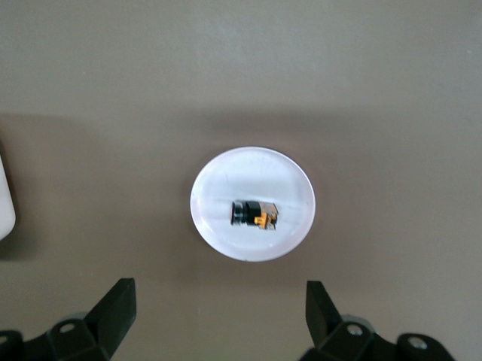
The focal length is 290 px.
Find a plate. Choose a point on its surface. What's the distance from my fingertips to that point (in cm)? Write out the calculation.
Where the fingertips would meet: at (223, 287), depth ≈ 16.4 cm
Plate: at (246, 173), depth ≈ 43.5 cm
Forward = object depth - fingertip depth = 43.5 - 16.4 = 27.1 cm
Right of the fingertips ≈ 1.7 cm
Down from the fingertips ≈ -7.2 cm
Straight-line distance = √(forward² + right² + down²) = √(27.1² + 1.7² + (-7.2)²) = 28.1 cm
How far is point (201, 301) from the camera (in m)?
0.52
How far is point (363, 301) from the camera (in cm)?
49.8
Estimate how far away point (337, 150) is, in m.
0.42
